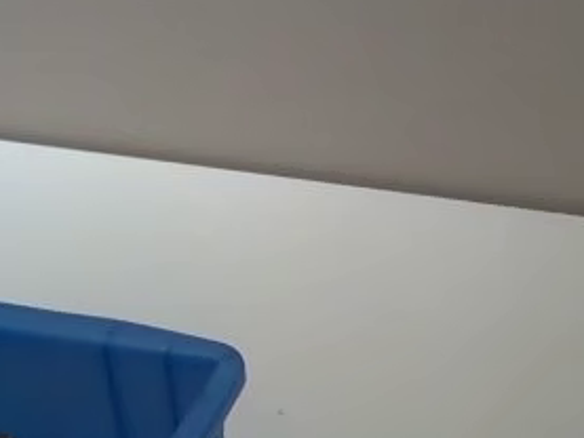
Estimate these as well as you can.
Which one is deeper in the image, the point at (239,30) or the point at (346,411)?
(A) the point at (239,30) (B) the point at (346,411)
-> (A) the point at (239,30)
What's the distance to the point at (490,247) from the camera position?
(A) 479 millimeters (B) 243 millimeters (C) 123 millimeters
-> (A) 479 millimeters
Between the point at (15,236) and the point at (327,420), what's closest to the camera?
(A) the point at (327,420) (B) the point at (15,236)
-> (A) the point at (327,420)
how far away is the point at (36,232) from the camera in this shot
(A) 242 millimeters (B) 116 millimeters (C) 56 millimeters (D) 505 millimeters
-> (D) 505 millimeters
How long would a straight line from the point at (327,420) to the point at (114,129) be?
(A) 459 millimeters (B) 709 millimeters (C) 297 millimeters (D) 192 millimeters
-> (C) 297 millimeters
